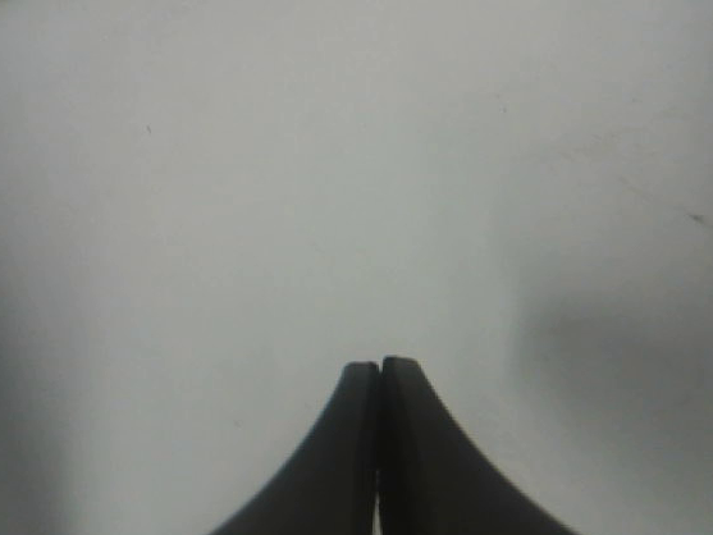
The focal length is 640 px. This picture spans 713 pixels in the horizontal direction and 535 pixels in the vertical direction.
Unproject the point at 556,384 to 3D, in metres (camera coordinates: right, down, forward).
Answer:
(0.055, 0.032, 0.177)

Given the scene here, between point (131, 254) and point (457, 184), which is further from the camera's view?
point (131, 254)

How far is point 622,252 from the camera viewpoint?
0.17 metres

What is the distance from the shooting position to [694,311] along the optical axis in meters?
0.16

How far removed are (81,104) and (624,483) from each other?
242 mm

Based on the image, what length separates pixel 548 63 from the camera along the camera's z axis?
0.592 feet

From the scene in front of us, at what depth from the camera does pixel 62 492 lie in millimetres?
263

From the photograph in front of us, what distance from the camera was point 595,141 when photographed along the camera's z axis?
174 mm

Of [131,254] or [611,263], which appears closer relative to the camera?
[611,263]

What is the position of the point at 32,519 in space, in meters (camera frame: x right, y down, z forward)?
(-0.131, 0.101, 0.270)

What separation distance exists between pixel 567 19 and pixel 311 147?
89 millimetres

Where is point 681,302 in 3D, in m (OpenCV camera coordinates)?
(0.083, 0.009, 0.163)

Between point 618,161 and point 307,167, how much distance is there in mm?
99

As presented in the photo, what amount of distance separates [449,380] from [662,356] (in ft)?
0.19

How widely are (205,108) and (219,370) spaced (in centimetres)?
9.6

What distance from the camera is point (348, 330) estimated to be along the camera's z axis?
0.21 m

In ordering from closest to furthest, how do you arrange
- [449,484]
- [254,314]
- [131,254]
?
[449,484] → [254,314] → [131,254]

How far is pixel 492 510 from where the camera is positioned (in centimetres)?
7.2

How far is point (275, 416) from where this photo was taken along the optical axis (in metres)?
0.22

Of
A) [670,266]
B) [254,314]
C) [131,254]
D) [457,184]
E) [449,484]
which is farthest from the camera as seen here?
[131,254]

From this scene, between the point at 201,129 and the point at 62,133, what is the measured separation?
7.4 cm

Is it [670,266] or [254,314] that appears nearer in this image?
[670,266]

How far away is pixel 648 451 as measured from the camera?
16.6 cm
